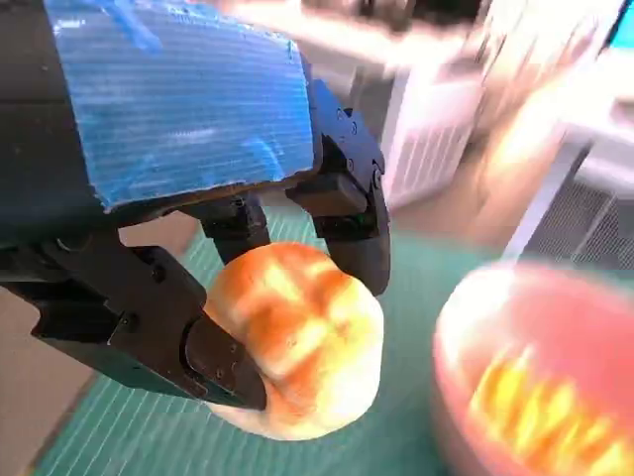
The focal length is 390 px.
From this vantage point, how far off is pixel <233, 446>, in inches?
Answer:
~10.0 in.
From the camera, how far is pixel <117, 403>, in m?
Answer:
~0.266 m.
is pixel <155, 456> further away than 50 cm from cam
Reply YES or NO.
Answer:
NO.
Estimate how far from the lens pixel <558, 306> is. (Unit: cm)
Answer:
~29.8 cm.
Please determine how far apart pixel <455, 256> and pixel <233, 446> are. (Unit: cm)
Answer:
~31.8 cm.
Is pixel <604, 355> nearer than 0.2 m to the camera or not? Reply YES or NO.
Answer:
NO.
